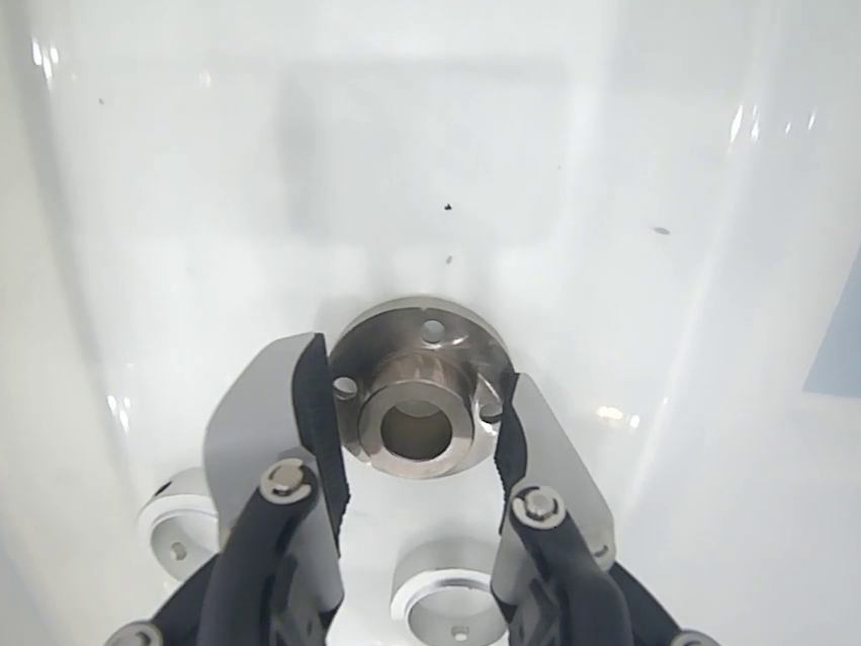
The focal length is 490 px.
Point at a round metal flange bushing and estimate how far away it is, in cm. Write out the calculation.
Position in the image: (417, 371)
Opposite edges: (412, 298), (434, 477)
Size in pixels = √((434 − 412)² + (477 − 298)²) = 180 px
Real size ≈ 4.8 cm
Depth = focal length × real size ÷ size in pixels = 490 × 4.8 ÷ 180 = 13.1 cm
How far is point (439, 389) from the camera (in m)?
0.119
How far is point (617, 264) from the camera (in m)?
0.124
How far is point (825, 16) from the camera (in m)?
0.096
